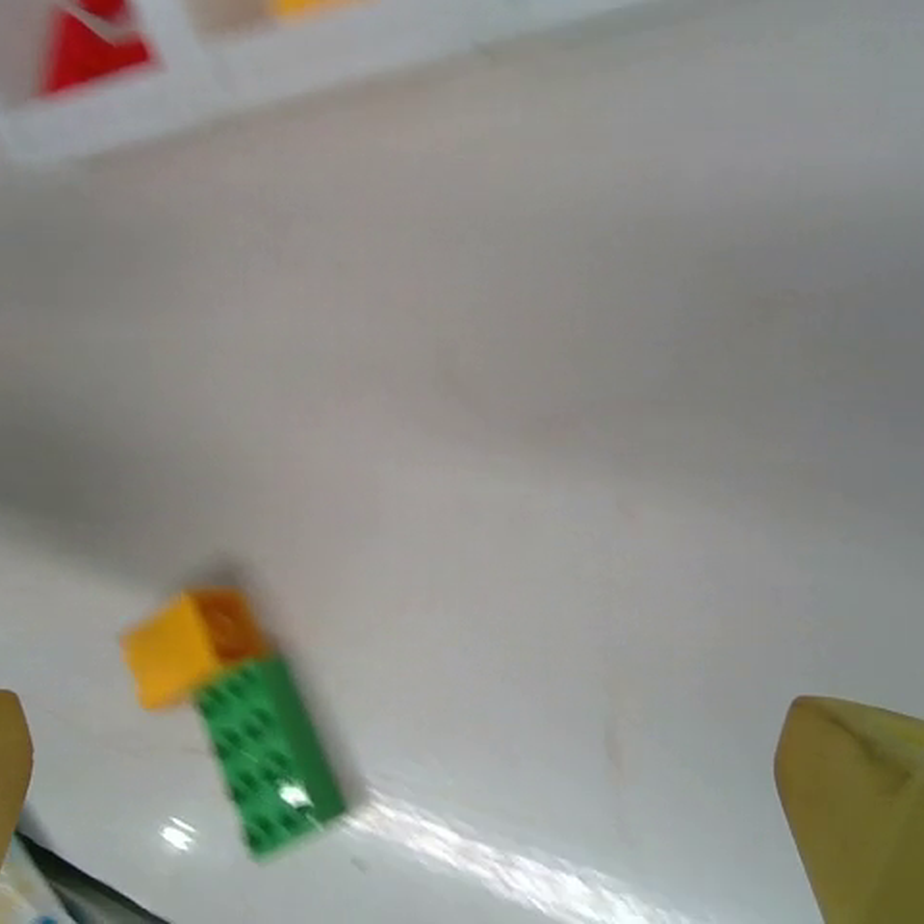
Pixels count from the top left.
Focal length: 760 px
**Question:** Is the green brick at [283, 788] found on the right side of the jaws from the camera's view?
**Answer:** No

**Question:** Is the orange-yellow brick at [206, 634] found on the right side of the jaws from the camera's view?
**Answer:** No

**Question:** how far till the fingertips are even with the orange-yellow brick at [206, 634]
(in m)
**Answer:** 0.145 m

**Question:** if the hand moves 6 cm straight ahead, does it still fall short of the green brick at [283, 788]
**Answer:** Yes

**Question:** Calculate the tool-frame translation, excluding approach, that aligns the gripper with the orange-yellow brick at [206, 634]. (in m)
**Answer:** Left 0.069 m, then down 0.105 m

